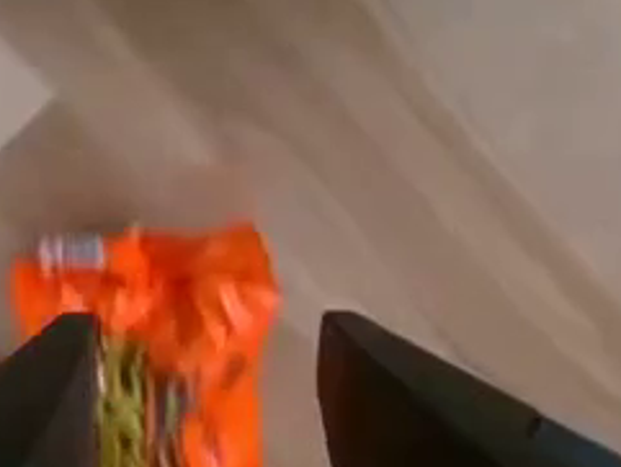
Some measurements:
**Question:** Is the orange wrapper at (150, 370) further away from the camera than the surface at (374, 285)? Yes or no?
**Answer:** No.

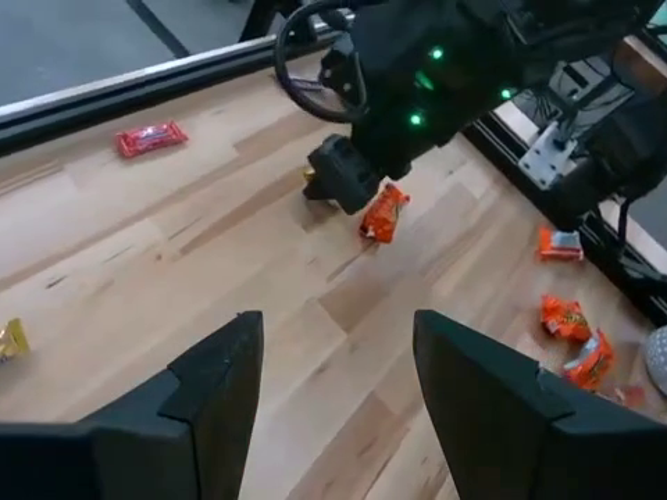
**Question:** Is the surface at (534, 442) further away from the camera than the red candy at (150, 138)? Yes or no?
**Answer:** No.

